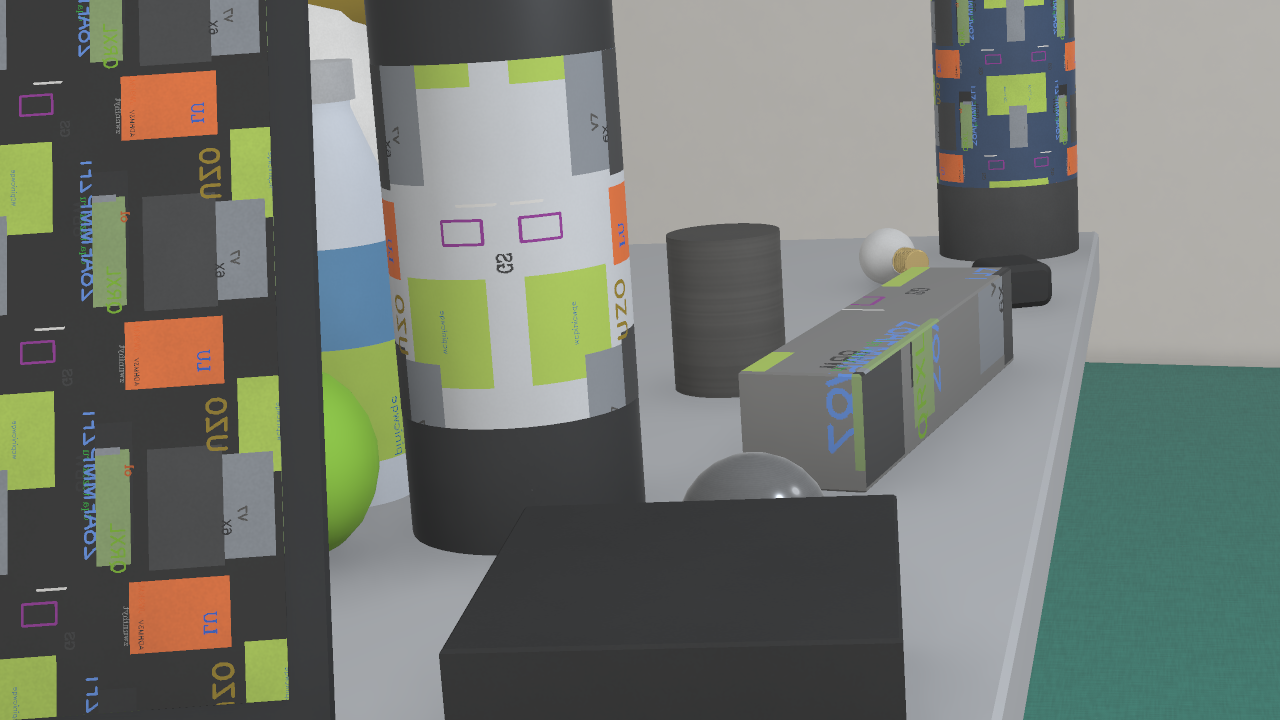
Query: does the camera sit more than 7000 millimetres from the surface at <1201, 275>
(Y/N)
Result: N
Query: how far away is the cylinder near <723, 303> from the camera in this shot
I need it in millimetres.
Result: 802 millimetres
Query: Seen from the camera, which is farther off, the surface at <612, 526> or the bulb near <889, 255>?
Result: the bulb near <889, 255>
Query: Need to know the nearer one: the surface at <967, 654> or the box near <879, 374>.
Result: the surface at <967, 654>
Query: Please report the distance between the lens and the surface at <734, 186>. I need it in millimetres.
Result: 4403 millimetres
